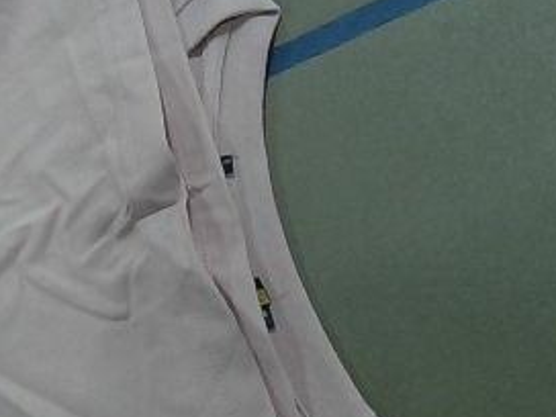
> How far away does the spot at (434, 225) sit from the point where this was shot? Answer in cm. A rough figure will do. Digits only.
28
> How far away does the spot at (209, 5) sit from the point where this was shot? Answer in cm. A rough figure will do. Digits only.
34
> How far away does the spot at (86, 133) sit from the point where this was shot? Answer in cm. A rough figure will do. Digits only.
33
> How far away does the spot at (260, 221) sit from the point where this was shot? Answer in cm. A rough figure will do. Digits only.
30
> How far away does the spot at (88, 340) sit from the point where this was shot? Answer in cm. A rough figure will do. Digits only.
30
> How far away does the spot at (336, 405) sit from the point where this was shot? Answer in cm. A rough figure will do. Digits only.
27
